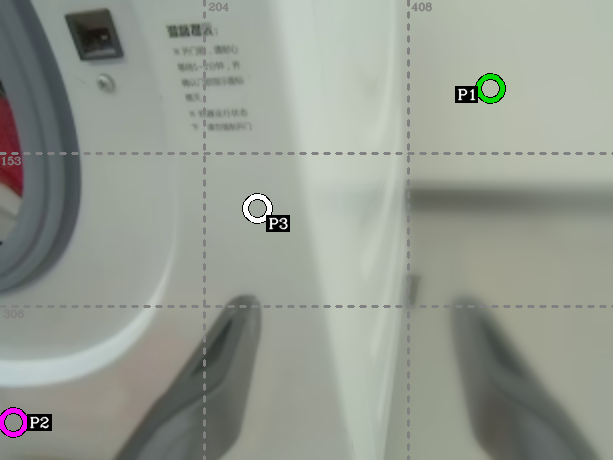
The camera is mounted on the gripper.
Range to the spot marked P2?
406 mm
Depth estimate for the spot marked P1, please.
742 mm
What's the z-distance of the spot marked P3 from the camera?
243 mm
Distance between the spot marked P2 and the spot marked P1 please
723 mm
